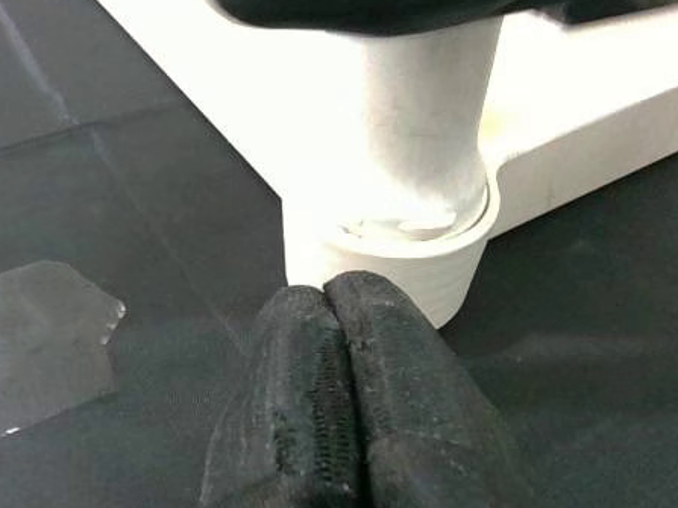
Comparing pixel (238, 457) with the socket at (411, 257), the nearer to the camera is pixel (238, 457).
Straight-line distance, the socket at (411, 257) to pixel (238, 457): 0.082 metres.
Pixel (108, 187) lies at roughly 0.205 metres from the camera.
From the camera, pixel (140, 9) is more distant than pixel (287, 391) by 0.198 metres.
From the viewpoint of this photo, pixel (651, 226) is 0.208 metres away.
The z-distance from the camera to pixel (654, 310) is 0.183 metres.
